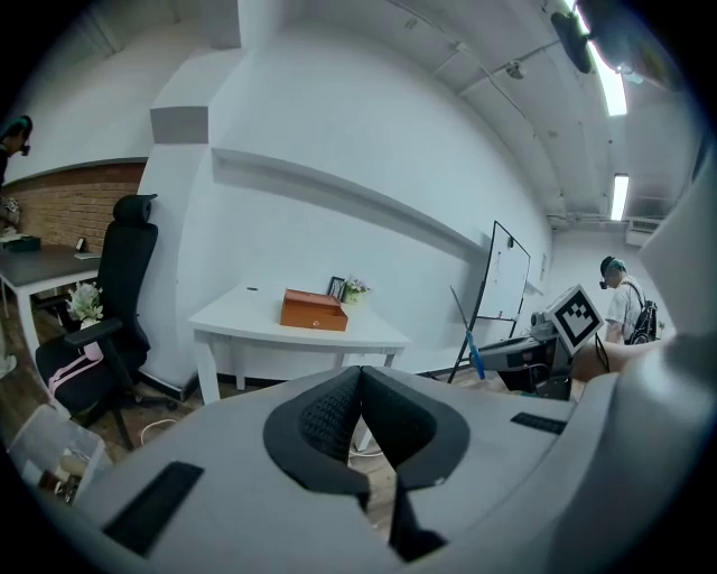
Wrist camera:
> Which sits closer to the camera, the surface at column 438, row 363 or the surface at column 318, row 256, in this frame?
The surface at column 318, row 256 is nearer the lens.
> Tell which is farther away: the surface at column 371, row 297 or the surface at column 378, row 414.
Farther: the surface at column 371, row 297
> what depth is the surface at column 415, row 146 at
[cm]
The surface at column 415, row 146 sits about 111.0 centimeters away.
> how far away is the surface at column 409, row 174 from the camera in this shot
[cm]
About 112.4 centimeters.
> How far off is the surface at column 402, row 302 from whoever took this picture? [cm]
Around 146.2 centimeters.
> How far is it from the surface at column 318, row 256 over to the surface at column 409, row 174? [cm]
92.2 centimeters or so.
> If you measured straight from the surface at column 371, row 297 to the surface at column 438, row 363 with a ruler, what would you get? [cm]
My estimate is 127.4 centimeters.
